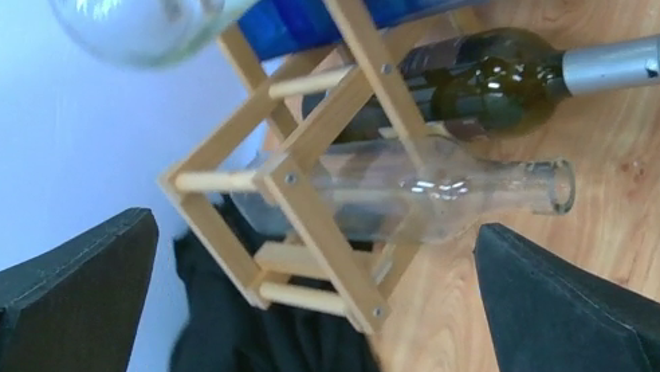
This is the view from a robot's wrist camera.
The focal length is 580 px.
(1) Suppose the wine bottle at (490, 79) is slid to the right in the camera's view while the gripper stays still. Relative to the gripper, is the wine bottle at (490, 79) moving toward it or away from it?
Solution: away from it
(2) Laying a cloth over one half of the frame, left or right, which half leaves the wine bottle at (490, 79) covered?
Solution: right
